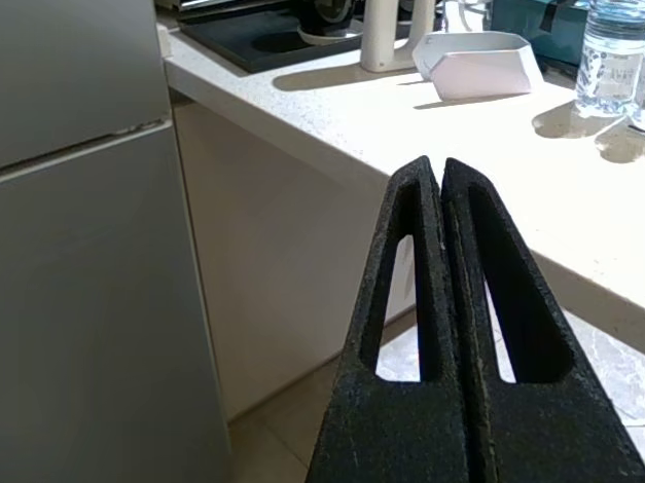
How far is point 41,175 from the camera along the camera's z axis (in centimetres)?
73.1

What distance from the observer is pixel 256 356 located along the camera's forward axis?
1.198 meters

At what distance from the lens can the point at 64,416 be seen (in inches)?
34.96

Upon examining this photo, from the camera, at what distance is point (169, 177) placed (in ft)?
2.716

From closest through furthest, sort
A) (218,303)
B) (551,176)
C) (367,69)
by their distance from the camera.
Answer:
(551,176), (367,69), (218,303)

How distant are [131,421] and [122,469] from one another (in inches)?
3.23

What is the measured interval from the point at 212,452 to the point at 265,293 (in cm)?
26.9

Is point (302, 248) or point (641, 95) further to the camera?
point (302, 248)

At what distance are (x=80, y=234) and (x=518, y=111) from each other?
51.7 centimetres

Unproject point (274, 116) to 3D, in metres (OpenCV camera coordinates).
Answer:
(-0.049, -0.132, 0.691)

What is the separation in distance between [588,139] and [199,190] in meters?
0.551

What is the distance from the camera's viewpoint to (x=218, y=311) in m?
1.090

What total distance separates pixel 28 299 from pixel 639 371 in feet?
3.738

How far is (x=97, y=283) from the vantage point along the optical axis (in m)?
0.830

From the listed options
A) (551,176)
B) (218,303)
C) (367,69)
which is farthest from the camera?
(218,303)

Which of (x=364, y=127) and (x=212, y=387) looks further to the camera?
(x=212, y=387)

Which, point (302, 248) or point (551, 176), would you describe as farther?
point (302, 248)

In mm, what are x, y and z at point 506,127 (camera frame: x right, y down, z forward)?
(189, -116, 651)

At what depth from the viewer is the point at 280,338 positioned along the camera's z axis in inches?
47.92

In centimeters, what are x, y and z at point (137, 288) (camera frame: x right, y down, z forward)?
(-23.4, 5.9, 87.2)

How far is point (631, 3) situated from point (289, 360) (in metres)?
0.878

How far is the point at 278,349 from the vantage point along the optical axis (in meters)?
1.228

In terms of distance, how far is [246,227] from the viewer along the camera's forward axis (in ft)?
3.433
